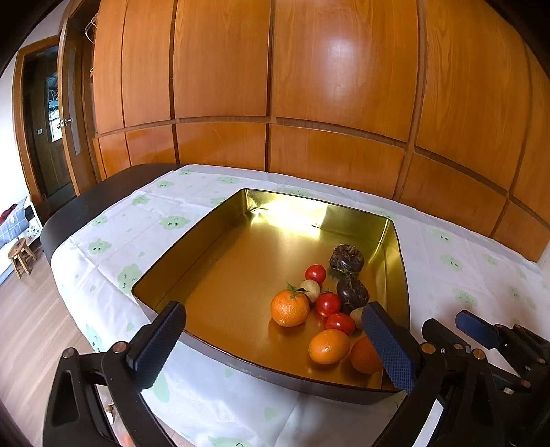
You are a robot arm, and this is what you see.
### How far from the camera would you say pixel 392,202 is in centimetres? Tell me briefly.
Looking through the camera, pixel 392,202 is about 48.8 cm away.

### Which is nearer to the camera, would you say: pixel 151,214 or pixel 267,105? Tell me briefly.
The nearer to the camera, of pixel 151,214 and pixel 267,105, is pixel 151,214.

### Given 42 cm, is pixel 173,285 nearer the camera than that?
Yes

